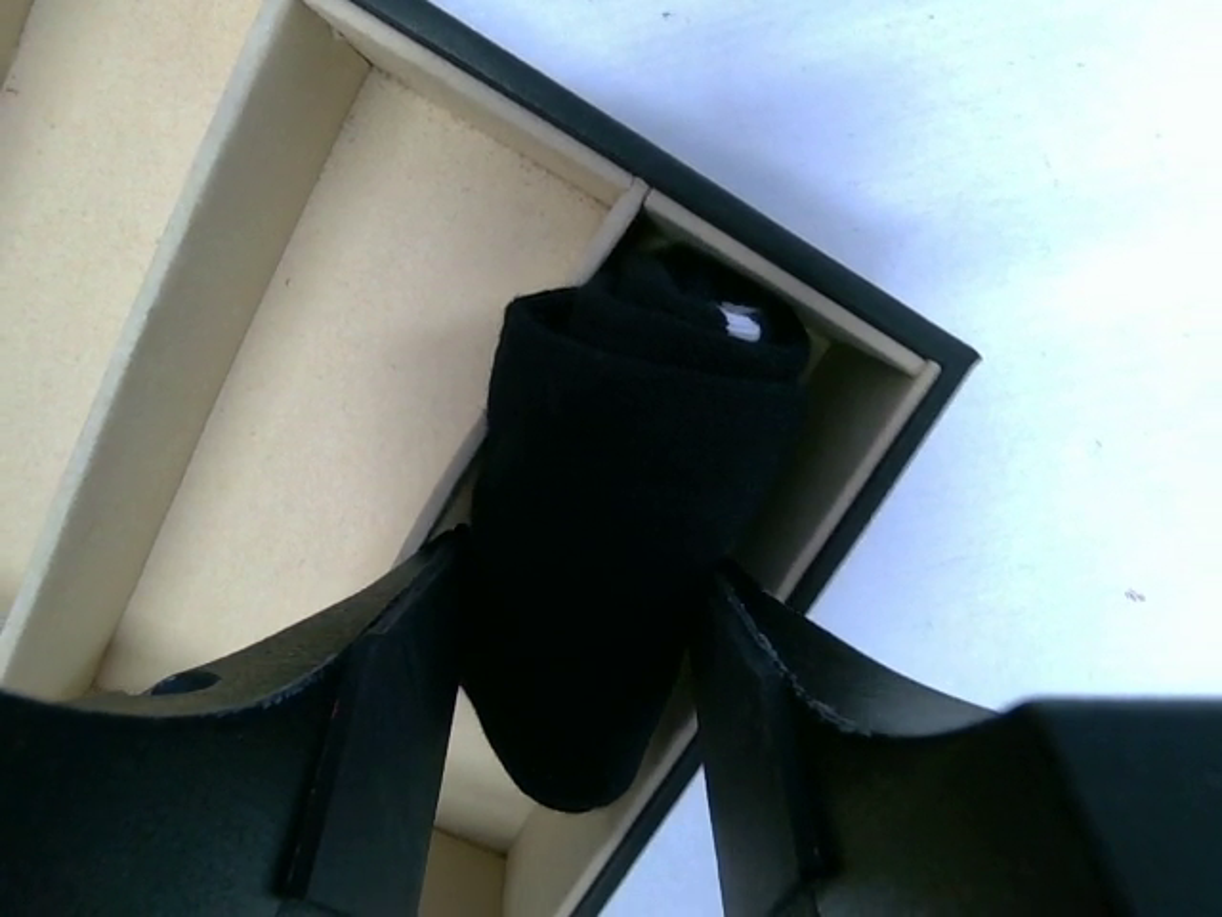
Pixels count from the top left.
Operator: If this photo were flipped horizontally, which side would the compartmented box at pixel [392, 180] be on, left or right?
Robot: Right
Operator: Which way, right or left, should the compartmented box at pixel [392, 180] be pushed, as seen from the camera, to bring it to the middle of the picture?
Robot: Right
